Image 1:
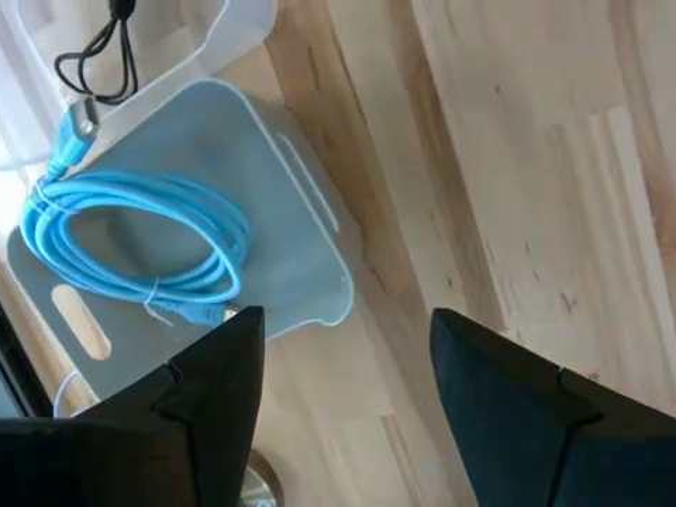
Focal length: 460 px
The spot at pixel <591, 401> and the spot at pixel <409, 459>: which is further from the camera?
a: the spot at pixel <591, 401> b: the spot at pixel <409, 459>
b: the spot at pixel <409, 459>
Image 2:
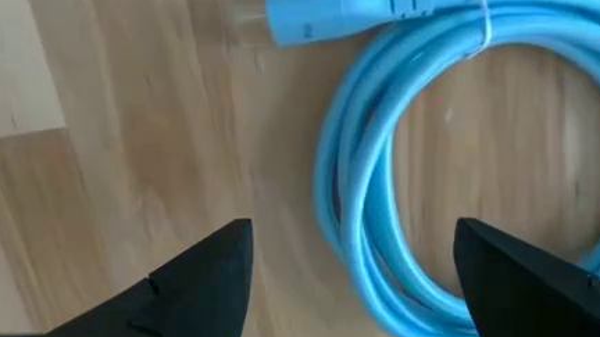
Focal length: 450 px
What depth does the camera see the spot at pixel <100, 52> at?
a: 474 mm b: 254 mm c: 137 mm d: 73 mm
c: 137 mm
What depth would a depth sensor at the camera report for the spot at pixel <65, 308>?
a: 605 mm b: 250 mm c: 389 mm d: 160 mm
d: 160 mm
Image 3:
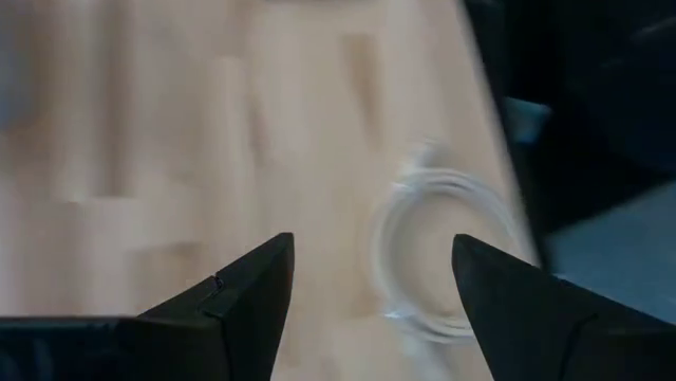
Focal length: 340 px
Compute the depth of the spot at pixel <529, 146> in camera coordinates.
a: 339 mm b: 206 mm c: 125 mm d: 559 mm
a: 339 mm
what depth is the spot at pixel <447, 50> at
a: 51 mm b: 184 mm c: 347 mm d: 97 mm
c: 347 mm
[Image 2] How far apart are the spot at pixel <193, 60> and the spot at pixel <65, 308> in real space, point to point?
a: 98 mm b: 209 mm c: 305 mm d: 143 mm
a: 98 mm
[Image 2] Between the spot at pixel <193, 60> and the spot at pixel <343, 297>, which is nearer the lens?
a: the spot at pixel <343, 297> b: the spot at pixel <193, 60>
b: the spot at pixel <193, 60>
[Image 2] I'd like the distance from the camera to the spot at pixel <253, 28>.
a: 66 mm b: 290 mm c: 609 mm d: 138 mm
d: 138 mm
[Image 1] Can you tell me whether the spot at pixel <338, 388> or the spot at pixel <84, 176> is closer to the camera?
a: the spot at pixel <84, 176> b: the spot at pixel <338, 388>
a: the spot at pixel <84, 176>
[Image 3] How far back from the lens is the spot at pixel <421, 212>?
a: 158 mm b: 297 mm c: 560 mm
b: 297 mm
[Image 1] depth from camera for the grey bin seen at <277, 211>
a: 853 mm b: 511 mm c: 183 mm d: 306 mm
d: 306 mm
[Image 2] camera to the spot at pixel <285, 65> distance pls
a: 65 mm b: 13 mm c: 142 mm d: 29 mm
c: 142 mm
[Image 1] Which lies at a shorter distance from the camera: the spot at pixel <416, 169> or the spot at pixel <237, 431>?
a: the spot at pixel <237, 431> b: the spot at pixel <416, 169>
a: the spot at pixel <237, 431>
